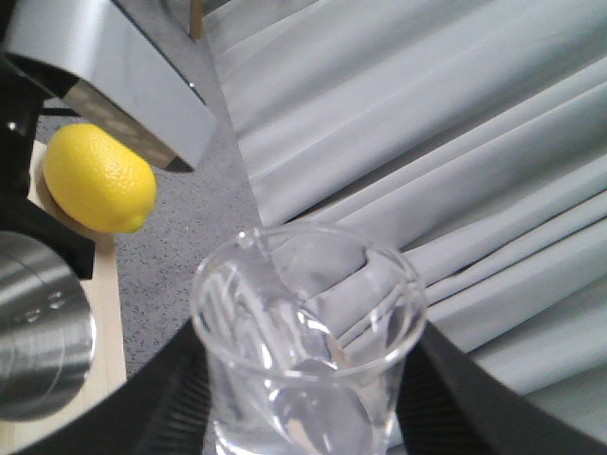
closer to camera: the spot at (437, 305) or the spot at (132, 341)?
Answer:
It's the spot at (132, 341).
What's the range from the camera to the spot at (501, 70)?
Answer:
Depth: 62.1 centimeters.
Camera distance of the spot at (310, 319)?
Answer:
Roughly 11.9 centimeters.
How far apart, point to point, are the spot at (437, 305) and the spot at (132, 341)?
Answer:
Roughly 34.7 centimeters in a straight line.
Can you estimate how far the spot at (462, 63) is from the spot at (501, 70)?
Answer:
That's roughly 5.2 centimeters.
So is the spot at (544, 194) further from the camera than 100 centimeters, would you say? Yes or no?
Answer:
No.
Which is the more distant of the spot at (462, 63) and the spot at (278, 56)?
Answer:
That's the spot at (278, 56).
